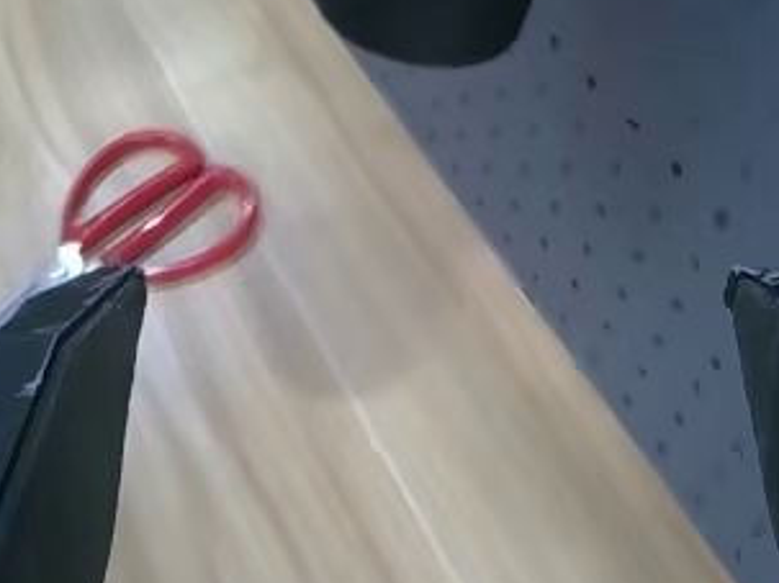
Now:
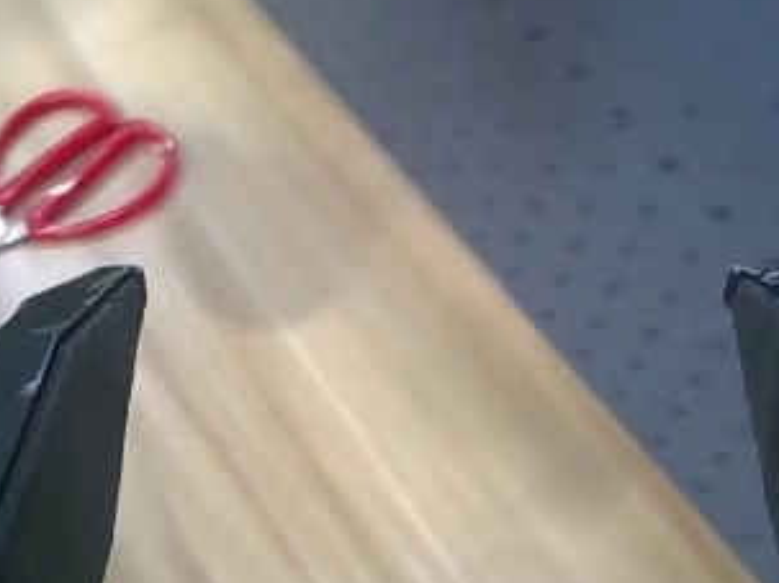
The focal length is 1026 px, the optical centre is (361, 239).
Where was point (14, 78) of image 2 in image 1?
[105, 115]
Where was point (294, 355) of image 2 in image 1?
[359, 427]
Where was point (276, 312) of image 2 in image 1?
[346, 380]
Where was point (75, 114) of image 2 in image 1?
[161, 155]
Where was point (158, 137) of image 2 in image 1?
[240, 185]
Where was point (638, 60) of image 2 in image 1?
[746, 162]
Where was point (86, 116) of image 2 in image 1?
[171, 158]
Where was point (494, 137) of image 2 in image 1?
[586, 218]
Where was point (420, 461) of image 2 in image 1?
[481, 549]
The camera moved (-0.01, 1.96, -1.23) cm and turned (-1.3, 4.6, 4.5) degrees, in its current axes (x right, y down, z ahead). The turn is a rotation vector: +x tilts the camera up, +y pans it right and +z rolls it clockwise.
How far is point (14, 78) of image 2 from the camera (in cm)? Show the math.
Same point in image 1: (105, 115)
Lens distortion: small
Corrected for the turn = (105, 115) rotated by (1.3, -4.6, -4.5) degrees = (5, 112)
Parallax in y = 112 − 78 = 34 px
Pixels from centre = 112 − 239 = -127 px
Depth = (focal length × move down − pixels from centre × move ahead) ÷ parallax = (1026 × 1.96 − (-127) × (-1.23)) ÷ 34 = (2010.96 − 156.21) ÷ 34 = 1854.75 ÷ 34 = 54.6 cm
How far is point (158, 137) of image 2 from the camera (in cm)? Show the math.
Same point in image 1: (240, 185)
Lens distortion: small
Corrected for the turn = (240, 185) rotated by (1.3, -4.6, -4.5) degrees = (150, 174)
Parallax in y = 174 − 137 = 37 px
Pixels from centre = 174 − 239 = -65 px
Depth = (focal length × move down − pixels from centre × move ahead) ÷ parallax = (1026 × 1.96 − (-65) × (-1.23)) ÷ 37 = (2010.96 − 79.95) ÷ 37 = 1931.01 ÷ 37 = 52.2 cm
